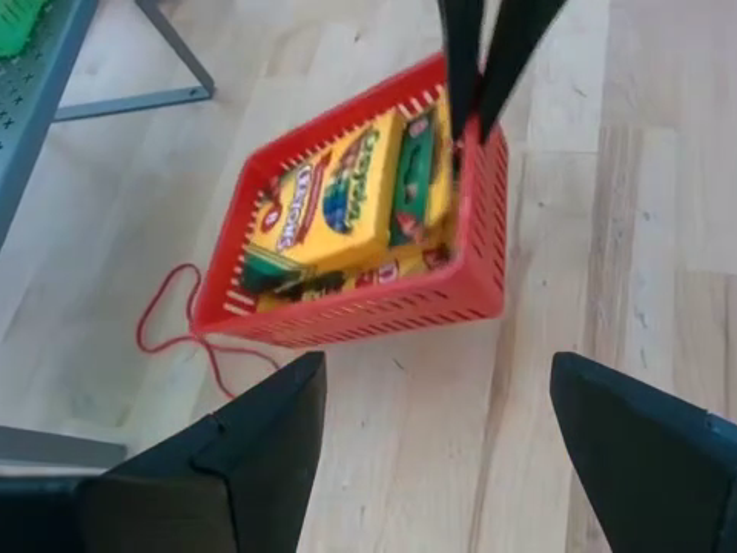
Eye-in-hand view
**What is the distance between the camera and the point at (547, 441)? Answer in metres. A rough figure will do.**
0.26

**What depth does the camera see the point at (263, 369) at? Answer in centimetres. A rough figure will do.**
32

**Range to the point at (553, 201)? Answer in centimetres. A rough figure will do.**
31

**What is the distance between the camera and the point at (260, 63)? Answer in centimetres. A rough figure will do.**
45

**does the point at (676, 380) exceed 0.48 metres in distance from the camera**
No

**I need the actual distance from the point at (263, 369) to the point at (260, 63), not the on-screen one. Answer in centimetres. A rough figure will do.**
28

